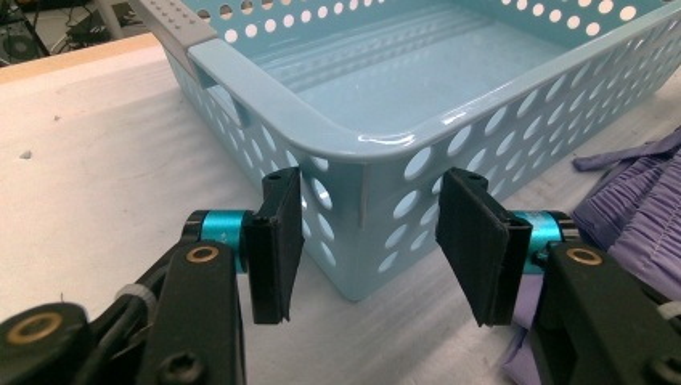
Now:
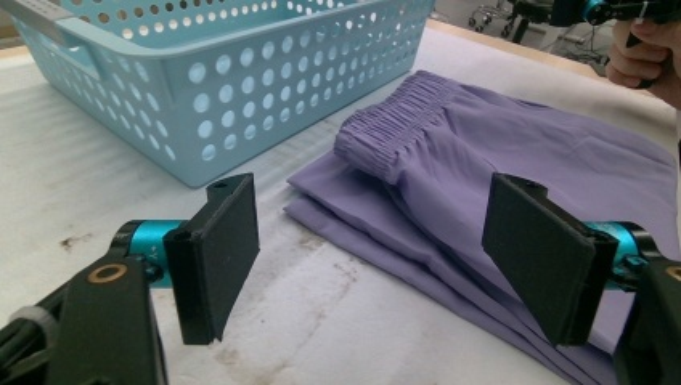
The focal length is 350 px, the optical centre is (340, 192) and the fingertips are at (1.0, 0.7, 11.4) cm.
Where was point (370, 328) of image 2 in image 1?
out of view
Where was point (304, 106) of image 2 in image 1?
[523, 171]
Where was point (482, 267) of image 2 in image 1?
out of view
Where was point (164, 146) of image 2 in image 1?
[320, 242]
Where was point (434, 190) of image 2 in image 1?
out of view
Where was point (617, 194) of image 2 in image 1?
out of view
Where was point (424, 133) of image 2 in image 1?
out of view
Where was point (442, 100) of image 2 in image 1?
out of view
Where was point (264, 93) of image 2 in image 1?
[489, 167]
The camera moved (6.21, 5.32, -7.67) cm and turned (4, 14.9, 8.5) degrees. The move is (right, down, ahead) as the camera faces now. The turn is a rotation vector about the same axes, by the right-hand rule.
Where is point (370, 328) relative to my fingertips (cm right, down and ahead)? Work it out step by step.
Match in image 1: out of view, so can't triangulate
Depth by eye: about 15.1 cm
Right of the camera = (x - centre x) * depth / focal length = (370 - 340) * 15.1 / 350 = 1.3 cm
Down from the camera = (y - centre y) * depth / focal length = (328 - 192) * 15.1 / 350 = 5.9 cm
Offset = (right, down, depth) - fingertips = (1.3, 5.9, 15.1) - (1.0, 0.7, 11.4) = (0.3, 5.2, 3.7) cm
Between the fingers? no
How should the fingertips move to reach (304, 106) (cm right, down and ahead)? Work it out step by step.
Match in image 1: (523, 171)
Lens distortion: small
Without the rotation = (523, 171) rotated by (-4, -14.9, -8.5) degrees = (416, 178)
Shift in x = 416 - 304 = 112 px
Pixels from centre = 416 - 340 = 76 px
Depth = (focal length * move right - pixels from centre * move ahead) / shift = (350 * 6.21 - 76 * (-7.67)) / 112 = (2173.5 - (-582.92)) / 112 = 2756.42 / 112 = 24.6 cm
Right of the camera = (x - centre x) * depth / focal length = (304 - 340) * 24.6 / 350 = -2.5 cm
Down from the camera = (y - centre y) * depth / focal length = (106 - 192) * 24.6 / 350 = -6.0 cm
Offset = (right, down, depth) - fingertips = (-2.5, -6.0, 24.6) - (1.0, 0.7, 11.4) = (-3.5, -6.7, 13.2) cm
Between the fingers? no
